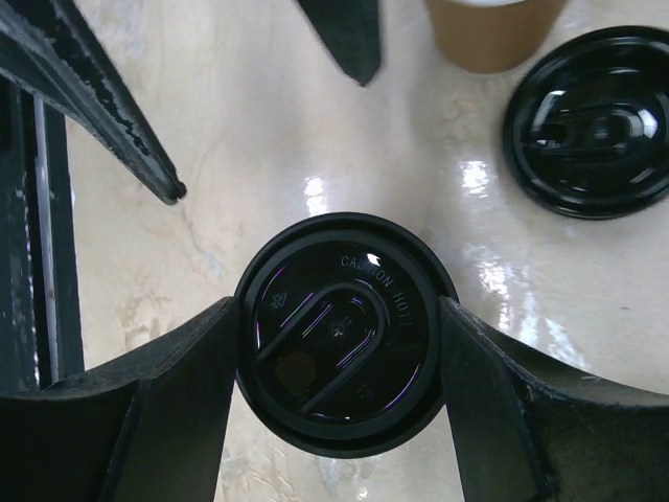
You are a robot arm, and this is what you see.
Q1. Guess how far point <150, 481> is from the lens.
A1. 0.078 m

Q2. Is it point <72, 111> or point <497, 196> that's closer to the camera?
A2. point <72, 111>

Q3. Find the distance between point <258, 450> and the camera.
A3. 0.265 m

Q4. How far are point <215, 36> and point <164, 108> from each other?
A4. 0.064 m

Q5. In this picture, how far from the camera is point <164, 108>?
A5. 0.302 m

